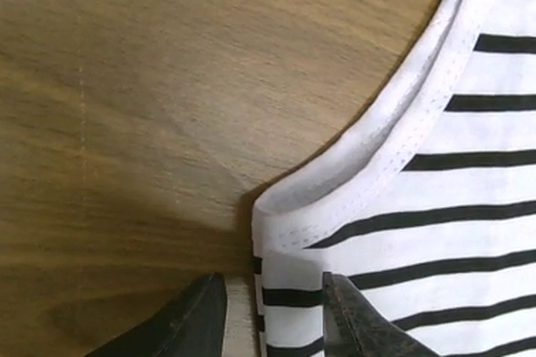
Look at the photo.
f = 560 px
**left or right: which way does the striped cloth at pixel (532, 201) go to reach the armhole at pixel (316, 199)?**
left

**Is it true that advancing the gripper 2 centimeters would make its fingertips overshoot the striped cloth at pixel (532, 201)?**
no

